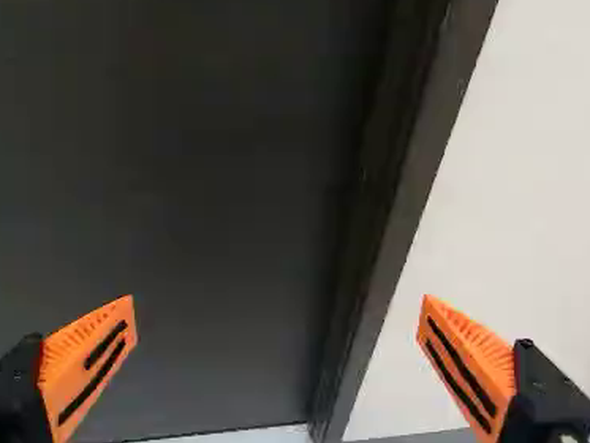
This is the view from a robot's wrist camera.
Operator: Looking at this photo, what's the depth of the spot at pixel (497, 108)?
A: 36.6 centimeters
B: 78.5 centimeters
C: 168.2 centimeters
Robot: A
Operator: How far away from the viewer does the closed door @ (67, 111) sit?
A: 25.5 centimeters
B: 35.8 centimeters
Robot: B
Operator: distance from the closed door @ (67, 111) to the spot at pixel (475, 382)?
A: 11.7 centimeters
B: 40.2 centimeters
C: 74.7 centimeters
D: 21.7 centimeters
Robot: B
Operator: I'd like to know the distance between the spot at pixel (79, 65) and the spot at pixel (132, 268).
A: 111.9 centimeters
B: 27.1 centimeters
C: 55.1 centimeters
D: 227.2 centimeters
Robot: B
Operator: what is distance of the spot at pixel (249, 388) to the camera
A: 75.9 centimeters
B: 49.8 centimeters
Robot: A
